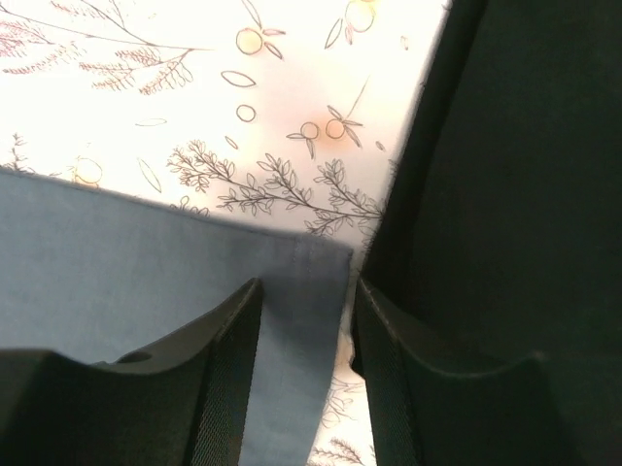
**Looking at this photo, what's the depth of the surface at (501,69)? Roughly is fine.**
12 cm.

**Tell me how far into the scene the surface at (124,19) sits, measured from the camera. Roughly is fine.**
12 cm.

**Camera-to-surface at (28,288) range? Roughly is fine.**
15 cm.

**Camera-to-surface at (260,302) range? Roughly is fine.**
14 cm.

**What's the depth of the surface at (252,404) in this frame? Roughly is fine.**
17 cm.

**Say the depth of the surface at (557,101). Roughly is fine.**
12 cm.

**Find the depth of the surface at (119,186). Roughly is fine.**
14 cm.

**Report the point-to-point distance between the surface at (124,19) and the surface at (28,288). Roughly is fine.**
11 cm.

